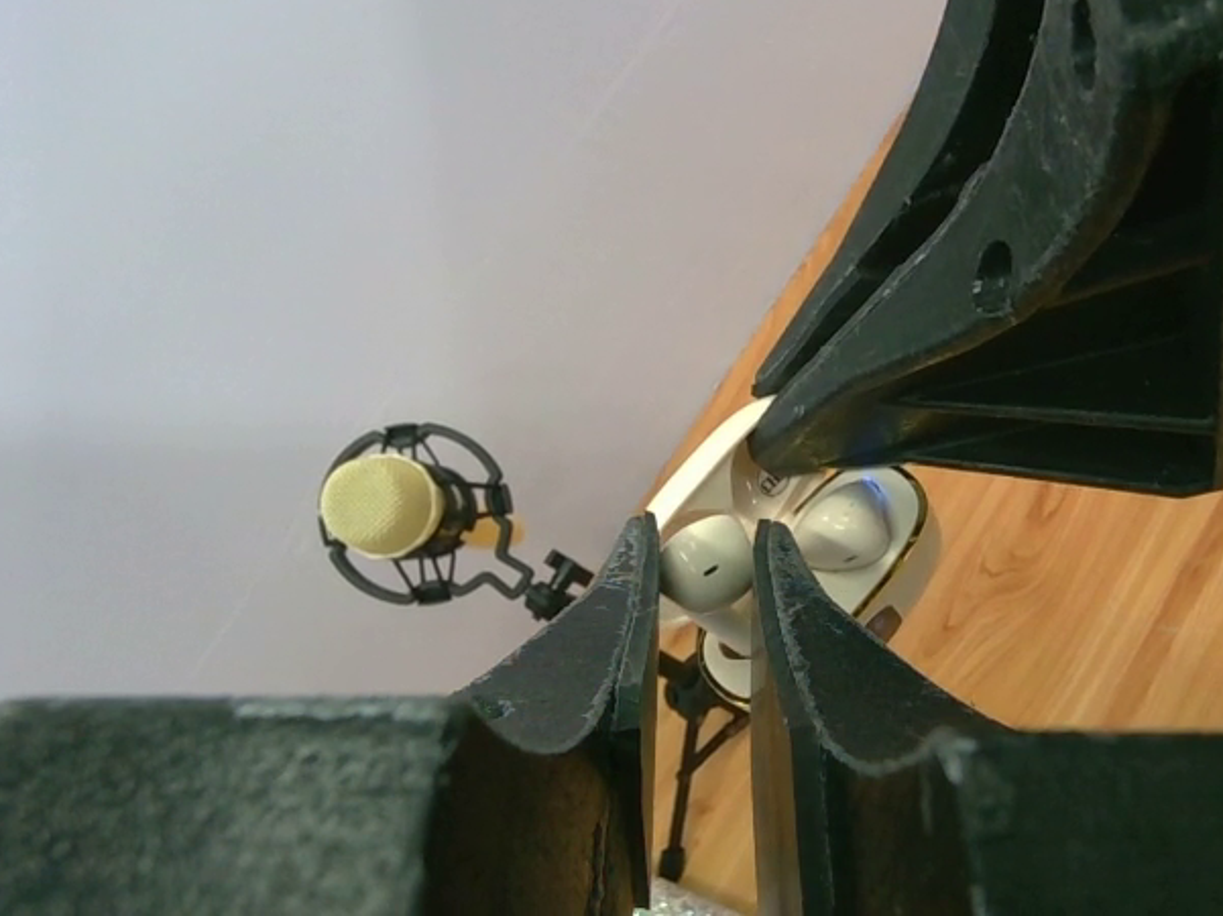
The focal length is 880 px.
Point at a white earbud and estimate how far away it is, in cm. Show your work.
Position in the image: (845, 520)
Edge pixels: (832, 489), (852, 568)
Size in pixels = sqrt((852 - 832)^2 + (568 - 489)^2) = 81 px
Physical size ≈ 1.5 cm
Distance = focal length * physical size / size in pixels = 880 * 1.5 / 81 = 16.3 cm
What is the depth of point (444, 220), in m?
0.623
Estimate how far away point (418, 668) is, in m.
0.694
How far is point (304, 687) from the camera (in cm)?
64.6
